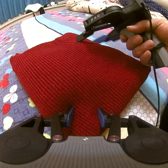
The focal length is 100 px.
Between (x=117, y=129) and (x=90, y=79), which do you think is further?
(x=90, y=79)

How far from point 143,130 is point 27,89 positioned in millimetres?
194

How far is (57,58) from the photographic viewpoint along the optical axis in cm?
18.9

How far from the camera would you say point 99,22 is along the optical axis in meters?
0.163

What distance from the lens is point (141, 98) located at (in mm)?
231

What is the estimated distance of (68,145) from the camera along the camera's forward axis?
5.1cm

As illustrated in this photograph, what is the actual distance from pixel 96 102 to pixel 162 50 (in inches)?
6.48

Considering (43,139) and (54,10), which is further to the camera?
(54,10)

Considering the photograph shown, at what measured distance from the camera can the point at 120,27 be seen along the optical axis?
0.173m

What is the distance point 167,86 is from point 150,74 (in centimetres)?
9.4

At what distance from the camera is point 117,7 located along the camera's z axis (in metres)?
0.128

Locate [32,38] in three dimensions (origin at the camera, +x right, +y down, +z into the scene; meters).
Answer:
(-0.312, -0.278, 0.479)

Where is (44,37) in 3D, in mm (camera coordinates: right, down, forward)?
(-224, -268, 471)

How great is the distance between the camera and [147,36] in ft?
0.471

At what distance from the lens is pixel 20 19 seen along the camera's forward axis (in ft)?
4.133

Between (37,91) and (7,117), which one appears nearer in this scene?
(37,91)

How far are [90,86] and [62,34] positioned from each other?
0.439 metres

